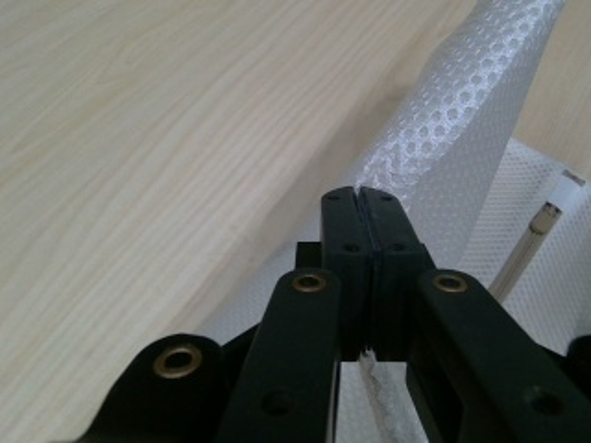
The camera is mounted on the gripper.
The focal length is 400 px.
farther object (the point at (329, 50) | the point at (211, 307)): The point at (329, 50)
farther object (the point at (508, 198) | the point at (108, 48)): The point at (108, 48)
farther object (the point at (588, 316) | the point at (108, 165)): The point at (108, 165)
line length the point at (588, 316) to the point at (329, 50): 25.9 cm
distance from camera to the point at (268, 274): 24.0 cm
